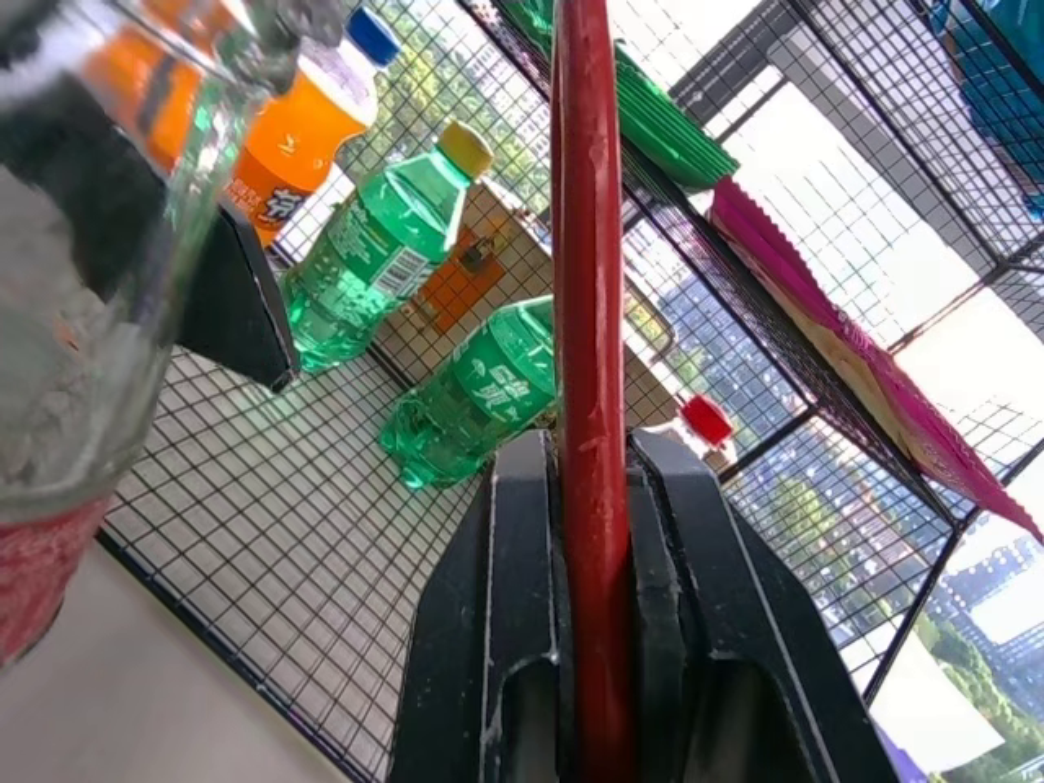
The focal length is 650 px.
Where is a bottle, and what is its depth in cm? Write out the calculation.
Position in the image: (382, 243)
Edges: (339, 205), (423, 280)
Span in the image = √((423 - 339)² + (280 - 205)²) = 113 px
Physical span ≈ 5.6 cm
Depth = focal length × physical span / span in the image = 650 × 5.6 / 113 = 32.2 cm
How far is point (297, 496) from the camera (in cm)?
28.6
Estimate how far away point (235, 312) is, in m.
0.131
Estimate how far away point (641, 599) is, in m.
0.061
